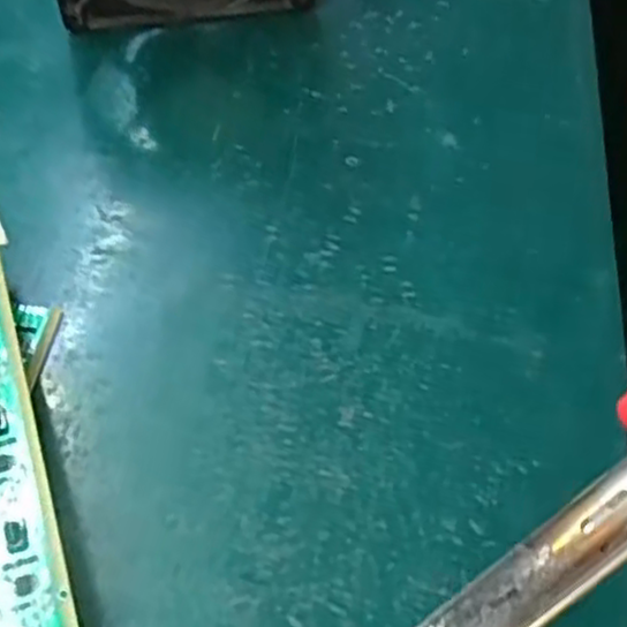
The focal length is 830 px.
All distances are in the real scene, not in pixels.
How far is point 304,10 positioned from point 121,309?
0.187 meters

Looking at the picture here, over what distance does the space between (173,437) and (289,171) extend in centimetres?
12.5

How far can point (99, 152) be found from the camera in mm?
349

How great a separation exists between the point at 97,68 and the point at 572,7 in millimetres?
231

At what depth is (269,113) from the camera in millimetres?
362

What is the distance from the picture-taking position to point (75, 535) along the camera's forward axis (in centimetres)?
25.6

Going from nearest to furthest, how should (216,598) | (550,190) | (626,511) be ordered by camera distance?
(626,511) → (216,598) → (550,190)

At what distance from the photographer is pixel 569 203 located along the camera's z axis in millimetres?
335

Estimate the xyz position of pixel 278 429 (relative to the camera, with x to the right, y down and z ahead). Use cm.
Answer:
(-1.2, 3.8, 27.7)

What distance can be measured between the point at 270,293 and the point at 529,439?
10.5 cm

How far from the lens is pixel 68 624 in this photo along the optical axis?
223mm

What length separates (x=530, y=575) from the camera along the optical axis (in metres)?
0.182

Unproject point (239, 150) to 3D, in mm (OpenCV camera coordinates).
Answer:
(-31, -68, 348)

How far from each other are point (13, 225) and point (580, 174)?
9.02 inches

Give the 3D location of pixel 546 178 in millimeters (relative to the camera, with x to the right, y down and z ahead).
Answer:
(97, -56, 343)

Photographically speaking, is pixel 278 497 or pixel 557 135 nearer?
pixel 278 497

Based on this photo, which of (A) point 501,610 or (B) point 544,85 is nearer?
(A) point 501,610

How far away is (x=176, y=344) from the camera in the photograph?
0.294m

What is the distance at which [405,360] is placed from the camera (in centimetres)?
29.2

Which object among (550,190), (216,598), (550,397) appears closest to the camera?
(216,598)

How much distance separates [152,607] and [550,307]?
170mm

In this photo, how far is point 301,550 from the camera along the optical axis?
0.254 m

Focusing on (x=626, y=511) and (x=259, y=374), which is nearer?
(x=626, y=511)
